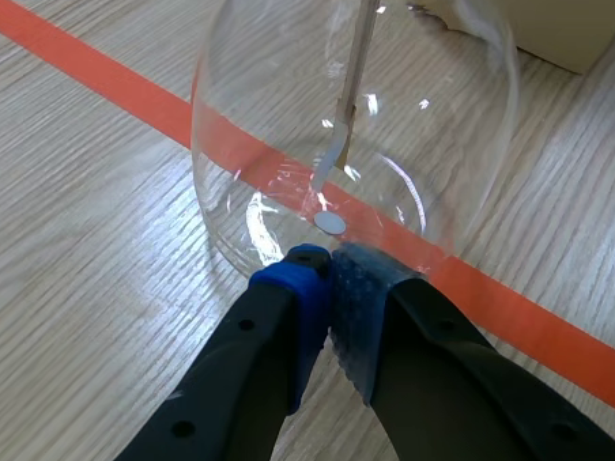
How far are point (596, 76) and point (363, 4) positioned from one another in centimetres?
20.1

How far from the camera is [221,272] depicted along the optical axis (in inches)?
7.32

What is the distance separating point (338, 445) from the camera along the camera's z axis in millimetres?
156

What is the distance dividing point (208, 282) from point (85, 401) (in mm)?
54

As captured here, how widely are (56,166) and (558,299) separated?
0.194 meters

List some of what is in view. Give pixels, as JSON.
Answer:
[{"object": "thin rod", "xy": [358, 46]}, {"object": "flask", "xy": [257, 86]}]

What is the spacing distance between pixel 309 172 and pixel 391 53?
7.3 centimetres

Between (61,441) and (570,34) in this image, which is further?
(570,34)

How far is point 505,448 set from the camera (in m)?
0.069

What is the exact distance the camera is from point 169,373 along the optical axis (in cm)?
16.4

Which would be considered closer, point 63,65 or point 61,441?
point 61,441

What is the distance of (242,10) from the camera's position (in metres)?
0.129

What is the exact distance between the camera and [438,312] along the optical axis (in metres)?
0.096

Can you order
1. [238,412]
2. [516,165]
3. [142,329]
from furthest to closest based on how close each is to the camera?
[516,165]
[142,329]
[238,412]

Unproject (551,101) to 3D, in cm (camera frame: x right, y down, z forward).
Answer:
(11.3, -6.0, 25.2)

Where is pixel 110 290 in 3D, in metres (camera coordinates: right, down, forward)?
(-0.067, 0.020, 0.178)

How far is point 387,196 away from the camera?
0.205 meters

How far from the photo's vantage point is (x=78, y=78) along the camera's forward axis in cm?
23.4
